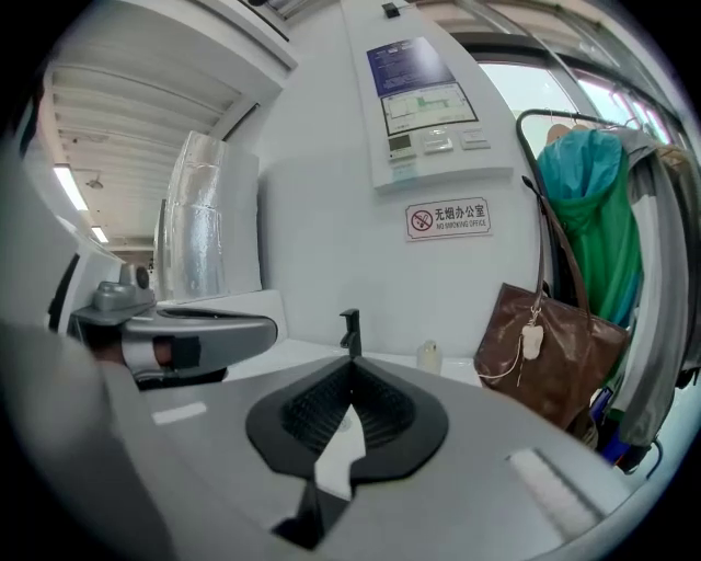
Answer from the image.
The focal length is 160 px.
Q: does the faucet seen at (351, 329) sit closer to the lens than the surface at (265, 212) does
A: yes
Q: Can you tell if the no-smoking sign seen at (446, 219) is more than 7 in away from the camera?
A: yes
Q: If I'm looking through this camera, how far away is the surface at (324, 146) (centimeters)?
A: 57.8
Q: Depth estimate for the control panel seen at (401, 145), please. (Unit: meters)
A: 0.412
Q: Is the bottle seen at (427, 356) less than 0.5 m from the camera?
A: yes
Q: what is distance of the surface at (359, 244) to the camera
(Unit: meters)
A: 0.546
